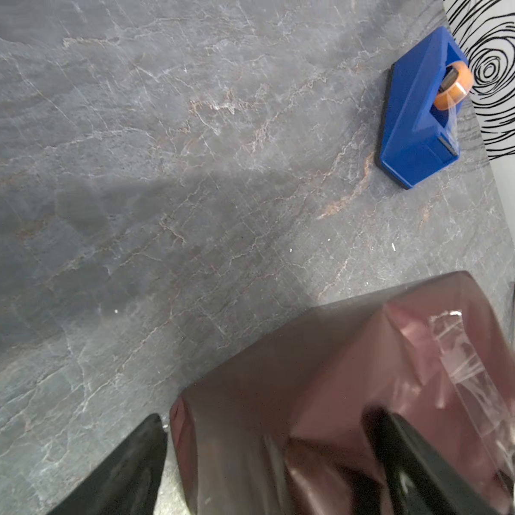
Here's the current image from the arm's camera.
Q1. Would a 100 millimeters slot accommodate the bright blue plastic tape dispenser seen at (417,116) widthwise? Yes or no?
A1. Yes.

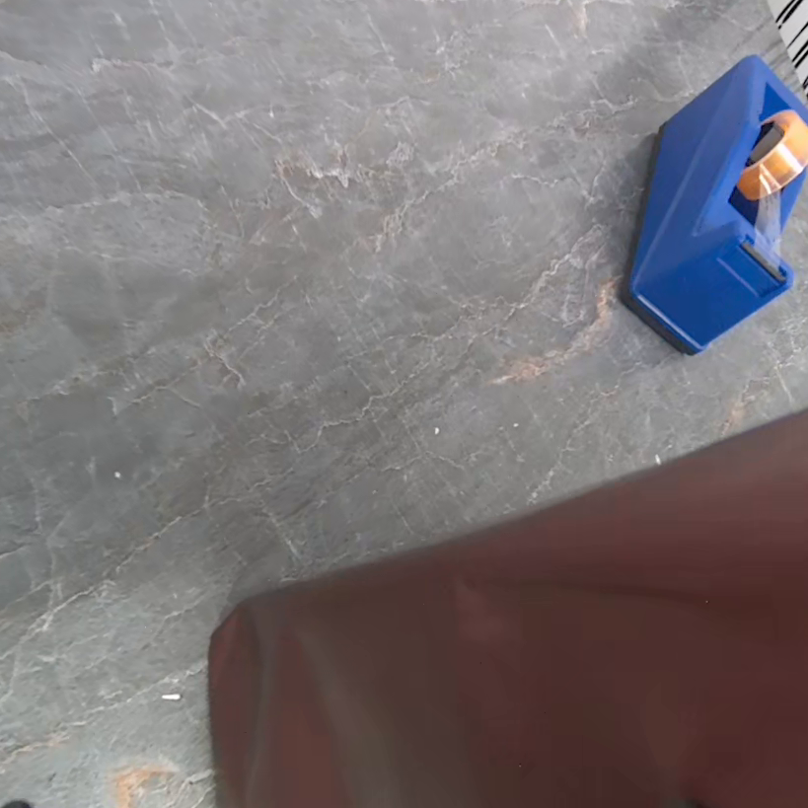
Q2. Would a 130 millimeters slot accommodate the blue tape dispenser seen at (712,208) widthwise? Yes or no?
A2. Yes.

